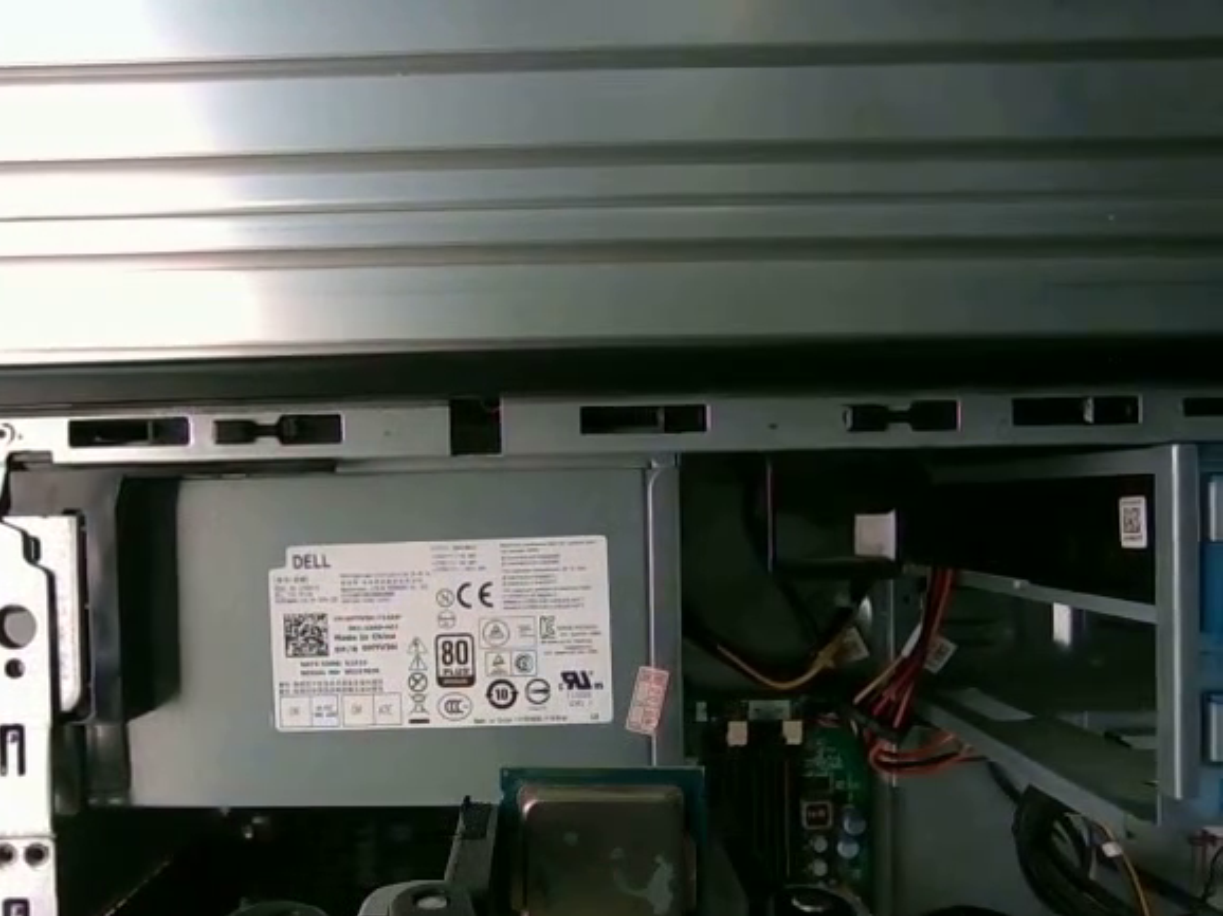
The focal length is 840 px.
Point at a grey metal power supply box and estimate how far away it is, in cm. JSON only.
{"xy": [392, 629], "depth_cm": 19.1}
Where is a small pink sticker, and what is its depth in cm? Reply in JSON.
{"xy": [652, 682], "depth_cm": 19.0}
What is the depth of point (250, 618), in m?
0.192
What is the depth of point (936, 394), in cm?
17.7
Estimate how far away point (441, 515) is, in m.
0.190
